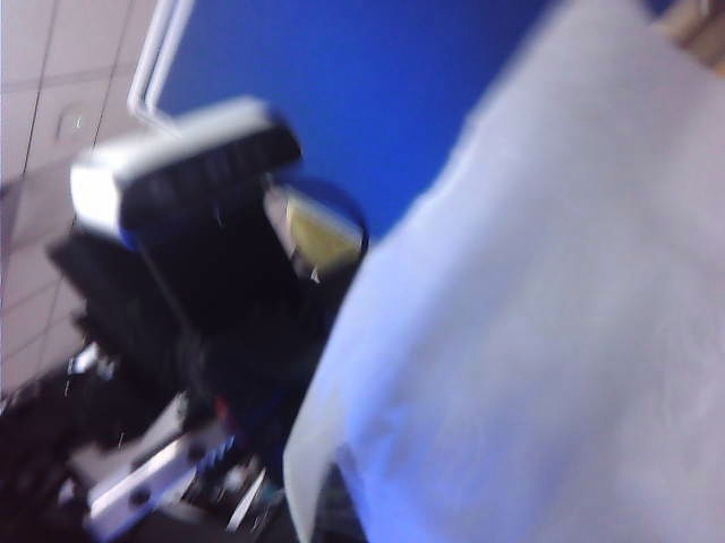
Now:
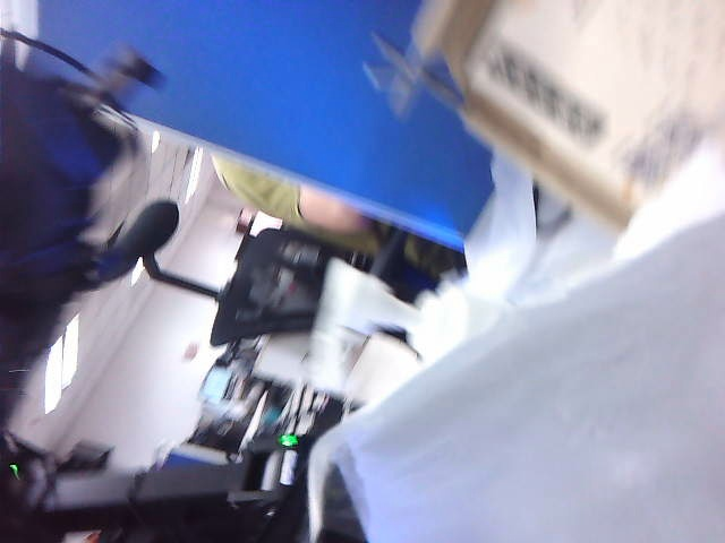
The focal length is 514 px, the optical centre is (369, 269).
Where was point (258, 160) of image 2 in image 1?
[345, 218]
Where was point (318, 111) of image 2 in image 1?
[418, 181]
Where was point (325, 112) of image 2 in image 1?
[424, 184]
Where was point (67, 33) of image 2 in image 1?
[197, 66]
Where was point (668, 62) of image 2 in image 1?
out of view
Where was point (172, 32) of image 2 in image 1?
[297, 82]
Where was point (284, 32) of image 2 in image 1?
[404, 100]
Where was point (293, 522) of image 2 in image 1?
out of view
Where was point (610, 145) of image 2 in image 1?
out of view
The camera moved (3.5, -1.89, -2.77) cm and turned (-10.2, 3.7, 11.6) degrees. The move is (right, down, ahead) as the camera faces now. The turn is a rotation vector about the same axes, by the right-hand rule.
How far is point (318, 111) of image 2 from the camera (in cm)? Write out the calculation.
Match in image 1: (418, 181)
Lens distortion: small
Without the rotation = (418, 181) rotated by (10.2, -3.7, -11.6) degrees = (357, 79)
Disparity in x = 357 − 318 = 39 px
Pixels from centre = 357 − 369 = -12 px
Depth = (focal length × move right − pixels from centre × move ahead) ÷ disparity = (514 × 3.5 − (-12) × (-2.77)) ÷ 39 = (1799 − 33.24) ÷ 39 = 1765.76 ÷ 39 = 45.3 cm
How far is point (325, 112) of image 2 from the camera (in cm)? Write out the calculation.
Match in image 1: (424, 184)
Lens distortion: small
Without the rotation = (424, 184) rotated by (10.2, -3.7, -11.6) degrees = (364, 81)
Disparity in x = 364 − 325 = 39 px
Pixels from centre = 364 − 369 = -5 px
Depth = (focal length × move right − pixels from centre × move ahead) ÷ disparity = (514 × 3.5 − (-5) × (-2.77)) ÷ 39 = (1799 − 13.85) ÷ 39 = 1785.15 ÷ 39 = 45.8 cm
